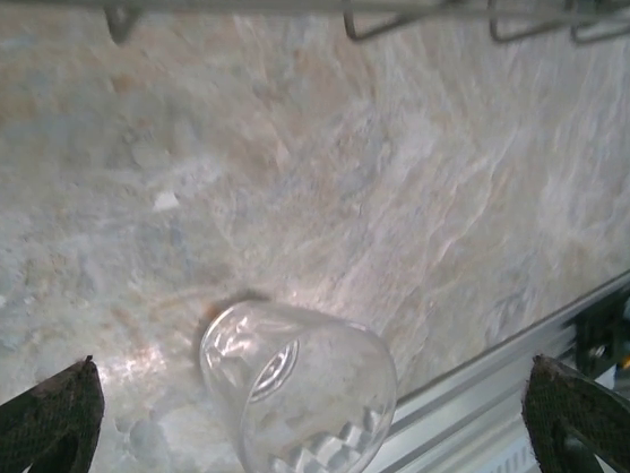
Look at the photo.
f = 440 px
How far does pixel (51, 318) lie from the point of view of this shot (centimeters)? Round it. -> 19 cm.
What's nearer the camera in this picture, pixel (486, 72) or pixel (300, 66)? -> That's pixel (300, 66).
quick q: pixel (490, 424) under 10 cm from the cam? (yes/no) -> no
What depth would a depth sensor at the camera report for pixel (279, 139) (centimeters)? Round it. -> Looks like 24 cm.
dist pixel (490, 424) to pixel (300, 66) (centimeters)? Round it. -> roughly 31 cm
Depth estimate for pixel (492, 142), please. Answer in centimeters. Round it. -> About 33 cm.
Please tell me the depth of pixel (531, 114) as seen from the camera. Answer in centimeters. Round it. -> Looks like 35 cm.
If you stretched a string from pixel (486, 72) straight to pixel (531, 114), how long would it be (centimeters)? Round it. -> 6 cm
